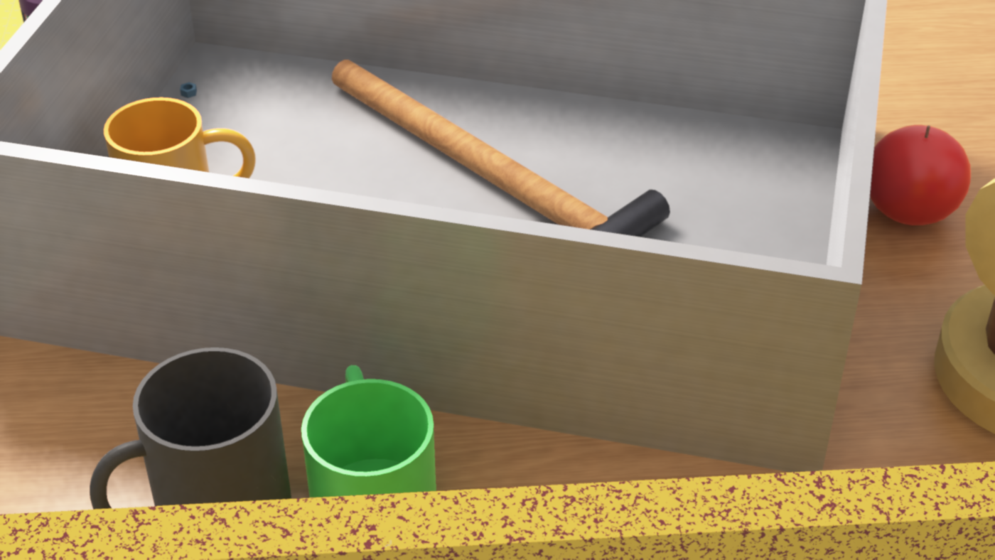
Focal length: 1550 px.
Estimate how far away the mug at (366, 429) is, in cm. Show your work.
Actual span ~ 8.0 cm
Endpoints: (302, 433), (433, 426)
Span in pixels = sqrt((433 - 302)**2 + (433 - 426)**2) = 131 px
Depth = focal length * actual span / span in pixels = 1550 * 8.0 / 131 = 94.7 cm
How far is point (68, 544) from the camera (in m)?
0.426
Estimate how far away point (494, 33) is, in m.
1.312
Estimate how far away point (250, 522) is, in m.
0.431
